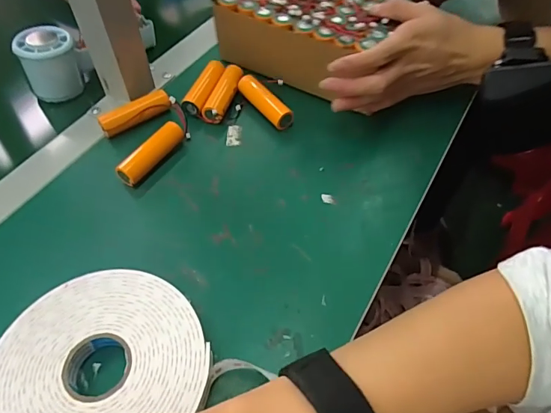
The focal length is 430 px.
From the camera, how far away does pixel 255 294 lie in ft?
1.081

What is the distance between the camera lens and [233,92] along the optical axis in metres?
0.451

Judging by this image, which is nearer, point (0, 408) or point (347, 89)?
point (0, 408)

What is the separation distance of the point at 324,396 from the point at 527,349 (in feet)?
0.333

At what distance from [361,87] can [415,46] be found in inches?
2.52

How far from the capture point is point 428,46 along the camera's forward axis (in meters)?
0.393

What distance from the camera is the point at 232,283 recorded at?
0.334m

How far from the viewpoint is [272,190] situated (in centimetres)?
38.9

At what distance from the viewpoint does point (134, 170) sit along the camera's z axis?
379mm

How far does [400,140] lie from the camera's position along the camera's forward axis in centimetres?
43.1

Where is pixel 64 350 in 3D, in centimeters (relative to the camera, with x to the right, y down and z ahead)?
(-13.9, 9.4, 28.1)

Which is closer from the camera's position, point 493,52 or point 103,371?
point 103,371

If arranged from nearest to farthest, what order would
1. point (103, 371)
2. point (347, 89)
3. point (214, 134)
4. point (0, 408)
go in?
point (0, 408) < point (103, 371) < point (347, 89) < point (214, 134)

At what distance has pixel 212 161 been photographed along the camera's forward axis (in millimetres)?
411

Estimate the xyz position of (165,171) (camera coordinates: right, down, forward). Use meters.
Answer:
(-0.103, -0.033, 0.401)

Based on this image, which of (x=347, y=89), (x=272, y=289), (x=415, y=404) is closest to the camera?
(x=415, y=404)

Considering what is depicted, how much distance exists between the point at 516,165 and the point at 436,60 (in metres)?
1.055

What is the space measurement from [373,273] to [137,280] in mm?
180

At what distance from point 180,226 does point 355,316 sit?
0.164 meters

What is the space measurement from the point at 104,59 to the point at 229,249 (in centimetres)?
23.0

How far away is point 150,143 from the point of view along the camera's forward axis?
391 millimetres

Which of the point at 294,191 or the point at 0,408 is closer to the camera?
the point at 0,408

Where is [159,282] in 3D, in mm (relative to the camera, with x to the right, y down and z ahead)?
(-85, 55, 311)
